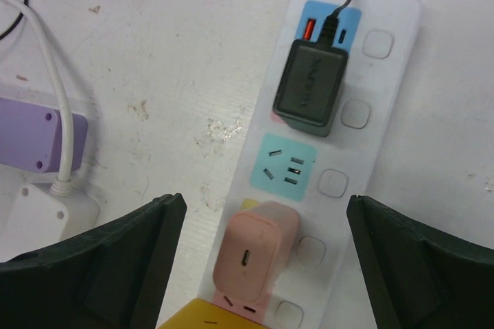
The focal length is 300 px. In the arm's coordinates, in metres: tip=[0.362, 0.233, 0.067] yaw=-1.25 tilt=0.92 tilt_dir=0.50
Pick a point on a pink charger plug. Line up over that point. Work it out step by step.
Pink charger plug: at (261, 227)
Where the gripper would land: (276, 196)
Offset right in the picture ~ 0.002 m
Offset up in the picture ~ -0.011 m
Picture right, in the arm's axes = (cos(yaw), sin(yaw)) = (cos(-1.25), sin(-1.25)) = (0.315, -0.949)
Picture up, in the arm's axes = (-sin(yaw), cos(yaw)) = (0.949, 0.315)
Move = offset right * picture right + offset up * picture up = 0.002 * (0.315, -0.949) + (-0.011) * (0.949, 0.315) = (-0.010, -0.005) m
New position = tip + move = (0.362, 0.233) + (-0.010, -0.005) = (0.352, 0.228) m
Length of the move = sqrt((-0.010)**2 + (-0.005)**2) = 0.011 m
Lined up already (within 0.02 m)? 0.011 < 0.02, so yes
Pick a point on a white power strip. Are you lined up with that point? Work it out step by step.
White power strip: at (336, 157)
Where the gripper would land: (276, 196)
Offset right in the picture ~ 0.035 m
Offset up in the picture ~ 0.022 m
Picture right, in the arm's axes = (cos(yaw), sin(yaw)) = (cos(-1.25), sin(-1.25)) = (0.315, -0.949)
Picture up, in the arm's axes = (-sin(yaw), cos(yaw)) = (0.949, 0.315)
Move = offset right * picture right + offset up * picture up = 0.035 * (0.315, -0.949) + 0.022 * (0.949, 0.315) = (0.032, -0.026) m
New position = tip + move = (0.362, 0.233) + (0.032, -0.026) = (0.394, 0.207) m
Length of the move = sqrt(0.032**2 + (-0.026)**2) = 0.041 m
Lined up (within 0.02 m)? 0.041 >= 0.02, so no
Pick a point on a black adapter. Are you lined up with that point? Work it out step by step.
Black adapter: at (308, 94)
Where the gripper would land: (276, 196)
Offset right in the picture ~ 0.023 m
Offset up in the picture ~ 0.048 m
Picture right, in the arm's axes = (cos(yaw), sin(yaw)) = (cos(-1.25), sin(-1.25)) = (0.315, -0.949)
Picture up, in the arm's axes = (-sin(yaw), cos(yaw)) = (0.949, 0.315)
Move = offset right * picture right + offset up * picture up = 0.023 * (0.315, -0.949) + 0.048 * (0.949, 0.315) = (0.053, -0.007) m
New position = tip + move = (0.362, 0.233) + (0.053, -0.007) = (0.415, 0.226) m
Length of the move = sqrt(0.053**2 + (-0.007)**2) = 0.053 m
Lined up (within 0.02 m)? 0.053 >= 0.02, so no
